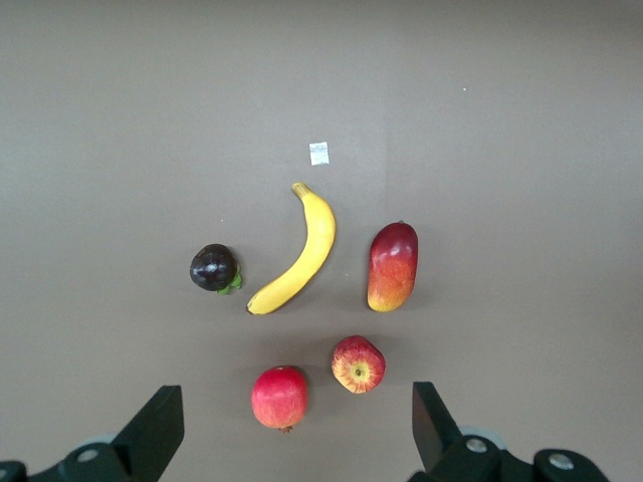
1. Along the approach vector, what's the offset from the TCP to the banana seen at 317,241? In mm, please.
356 mm
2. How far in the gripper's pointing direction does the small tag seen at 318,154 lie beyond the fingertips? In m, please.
0.386 m
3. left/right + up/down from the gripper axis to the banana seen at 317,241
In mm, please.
1 mm right; 36 mm up
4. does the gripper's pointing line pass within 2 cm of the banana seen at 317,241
No
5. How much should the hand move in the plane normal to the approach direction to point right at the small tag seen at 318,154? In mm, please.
2 mm right; 154 mm up
